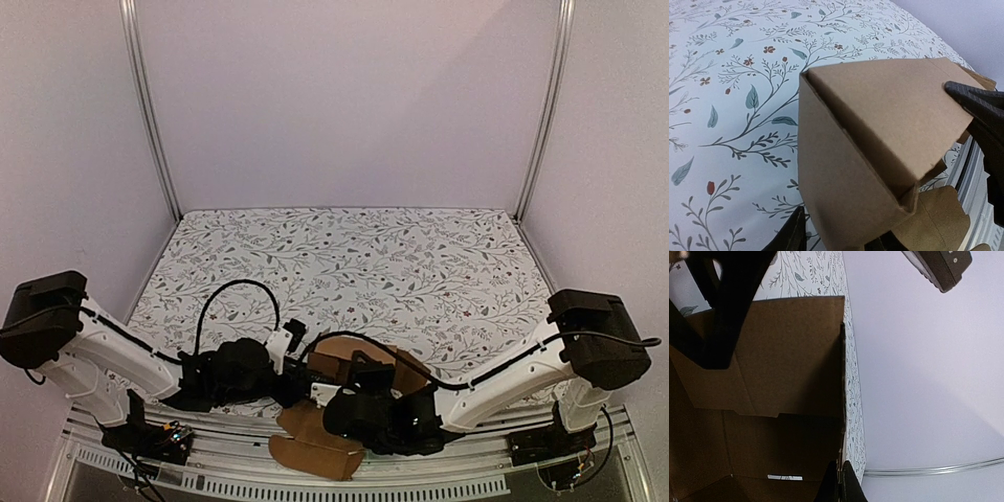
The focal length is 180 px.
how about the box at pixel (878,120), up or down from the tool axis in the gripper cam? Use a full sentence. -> From the wrist cam's viewpoint, getting the tool on the box at pixel (878,120) means going up.
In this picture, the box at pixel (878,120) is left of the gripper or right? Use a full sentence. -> Compared with the jaws, the box at pixel (878,120) is off to the right.
